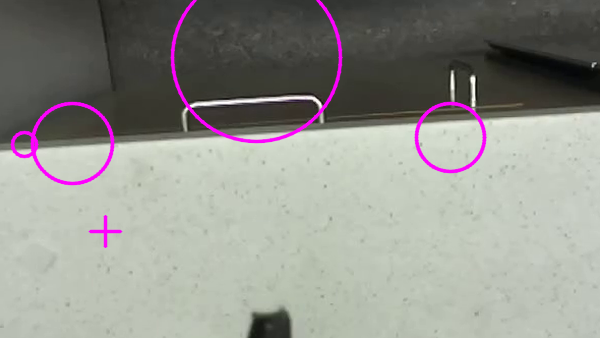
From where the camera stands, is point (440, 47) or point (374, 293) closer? The closer one is point (374, 293).
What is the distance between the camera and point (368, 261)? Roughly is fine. Roughly 0.47 m.
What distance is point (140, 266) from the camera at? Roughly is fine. The camera is 0.47 m from point (140, 266).
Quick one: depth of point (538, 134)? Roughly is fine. Around 0.45 m.
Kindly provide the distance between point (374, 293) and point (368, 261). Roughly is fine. That's roughly 0.02 m.
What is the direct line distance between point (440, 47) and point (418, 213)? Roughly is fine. 0.88 m
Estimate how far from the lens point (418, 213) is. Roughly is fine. That's 0.46 m.
